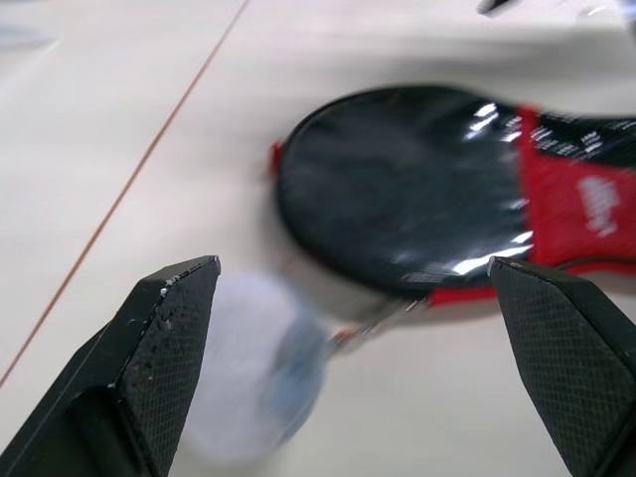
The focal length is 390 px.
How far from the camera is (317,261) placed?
0.743 ft

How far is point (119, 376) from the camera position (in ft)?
0.185

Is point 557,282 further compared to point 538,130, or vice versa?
point 538,130

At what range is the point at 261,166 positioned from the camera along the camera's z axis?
0.285 meters

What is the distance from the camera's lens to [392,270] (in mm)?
215

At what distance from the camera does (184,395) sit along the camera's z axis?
75 mm

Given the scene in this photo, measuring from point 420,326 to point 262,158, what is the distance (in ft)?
0.535

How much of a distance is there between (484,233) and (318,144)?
0.125 m

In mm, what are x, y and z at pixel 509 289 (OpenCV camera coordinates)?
(45, 12, 90)

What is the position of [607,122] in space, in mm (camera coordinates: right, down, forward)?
(200, -81, 266)

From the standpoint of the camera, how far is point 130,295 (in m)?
0.072

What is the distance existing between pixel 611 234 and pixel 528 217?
4.4cm

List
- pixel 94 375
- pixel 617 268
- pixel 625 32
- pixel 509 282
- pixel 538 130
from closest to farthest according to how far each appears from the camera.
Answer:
pixel 94 375
pixel 509 282
pixel 617 268
pixel 538 130
pixel 625 32

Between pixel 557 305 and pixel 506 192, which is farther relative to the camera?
pixel 506 192

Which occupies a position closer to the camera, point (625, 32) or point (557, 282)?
point (557, 282)

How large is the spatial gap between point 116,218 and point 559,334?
26.9 cm

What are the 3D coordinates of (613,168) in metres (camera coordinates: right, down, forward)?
(0.186, -0.045, 0.242)

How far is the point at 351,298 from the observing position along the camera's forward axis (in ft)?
0.732

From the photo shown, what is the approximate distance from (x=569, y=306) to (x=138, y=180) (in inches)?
11.19

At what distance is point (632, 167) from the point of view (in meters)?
0.241

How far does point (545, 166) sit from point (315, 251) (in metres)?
0.159

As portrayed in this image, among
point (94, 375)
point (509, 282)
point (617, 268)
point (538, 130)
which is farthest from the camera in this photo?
point (538, 130)

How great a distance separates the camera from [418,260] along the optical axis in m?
0.218
